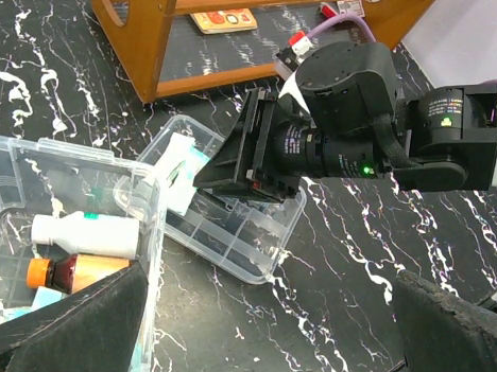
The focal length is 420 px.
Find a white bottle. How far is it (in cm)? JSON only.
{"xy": [82, 233], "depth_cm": 40.7}
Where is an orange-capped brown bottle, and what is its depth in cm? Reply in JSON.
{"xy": [72, 273], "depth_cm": 38.9}
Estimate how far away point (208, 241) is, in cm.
50.4
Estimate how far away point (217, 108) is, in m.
0.593
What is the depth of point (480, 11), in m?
0.747
